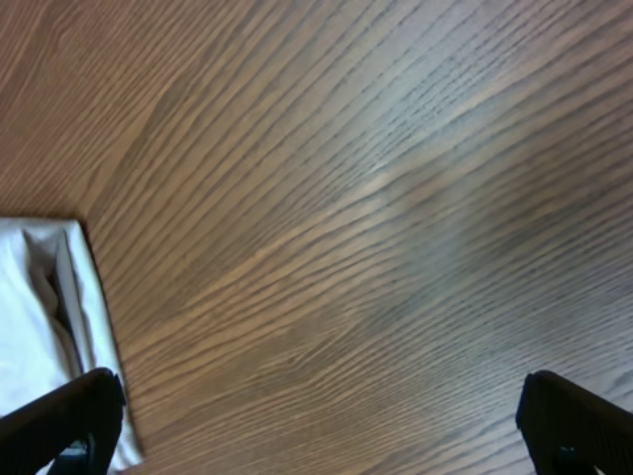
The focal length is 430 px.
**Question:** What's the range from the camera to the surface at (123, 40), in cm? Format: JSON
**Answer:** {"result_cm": 27.9}

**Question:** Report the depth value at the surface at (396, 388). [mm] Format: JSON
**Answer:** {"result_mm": 273}

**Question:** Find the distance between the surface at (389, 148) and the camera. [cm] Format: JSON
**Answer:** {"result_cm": 23.6}

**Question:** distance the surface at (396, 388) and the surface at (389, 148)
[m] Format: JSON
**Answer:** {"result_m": 0.151}

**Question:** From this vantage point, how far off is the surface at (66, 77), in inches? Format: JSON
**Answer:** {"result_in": 11.9}

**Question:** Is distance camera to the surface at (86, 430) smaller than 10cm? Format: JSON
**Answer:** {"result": true}

